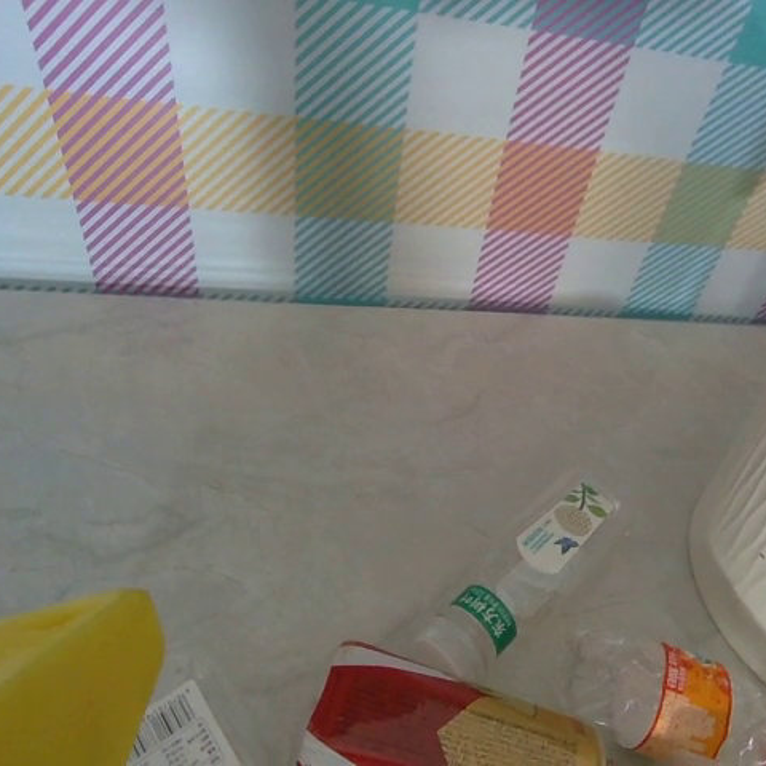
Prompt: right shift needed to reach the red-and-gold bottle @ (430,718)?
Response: No.

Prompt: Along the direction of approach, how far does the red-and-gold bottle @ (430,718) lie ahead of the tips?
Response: Estimated 123 millimeters.

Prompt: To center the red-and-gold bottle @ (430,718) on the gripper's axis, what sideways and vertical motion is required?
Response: Go 18 millimeters left and 193 millimeters down.

